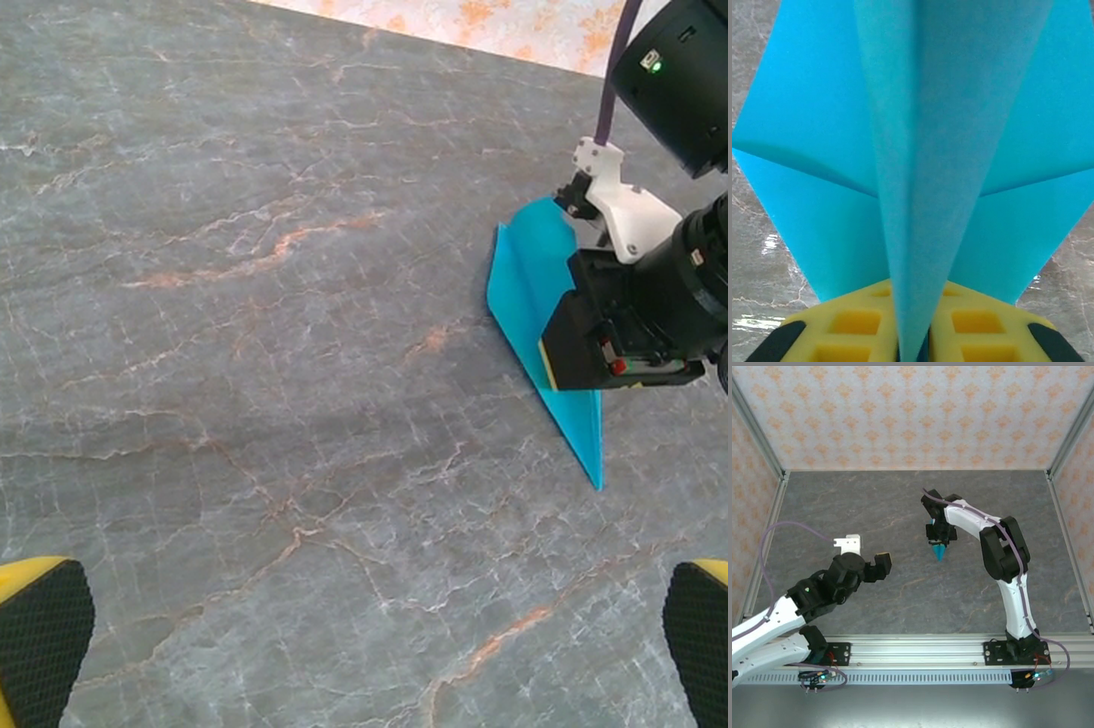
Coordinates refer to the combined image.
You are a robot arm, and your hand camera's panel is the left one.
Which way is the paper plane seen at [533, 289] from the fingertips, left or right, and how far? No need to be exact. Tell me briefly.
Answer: Looks like 0.10m right.
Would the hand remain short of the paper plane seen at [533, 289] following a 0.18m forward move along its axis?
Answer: yep
